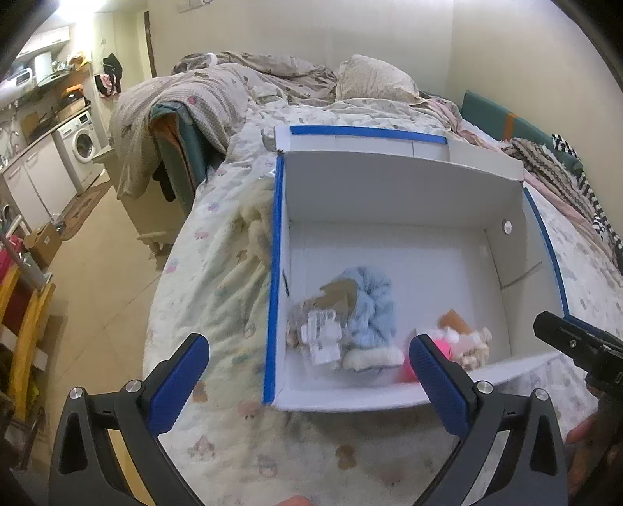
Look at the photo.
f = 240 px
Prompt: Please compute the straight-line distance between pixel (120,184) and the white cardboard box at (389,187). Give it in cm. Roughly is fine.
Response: 72 centimeters

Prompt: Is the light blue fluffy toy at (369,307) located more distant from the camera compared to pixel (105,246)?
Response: No

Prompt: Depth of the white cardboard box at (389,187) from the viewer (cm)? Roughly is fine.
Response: 26 centimeters

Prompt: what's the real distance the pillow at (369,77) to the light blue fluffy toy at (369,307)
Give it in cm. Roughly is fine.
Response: 116 centimeters

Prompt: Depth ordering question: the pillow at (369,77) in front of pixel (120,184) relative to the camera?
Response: No

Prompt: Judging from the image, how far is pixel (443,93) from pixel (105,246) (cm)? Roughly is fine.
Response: 263 centimeters

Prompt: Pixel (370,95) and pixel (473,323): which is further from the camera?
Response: Pixel (370,95)

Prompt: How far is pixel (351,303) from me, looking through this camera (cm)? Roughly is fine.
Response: 25 centimeters

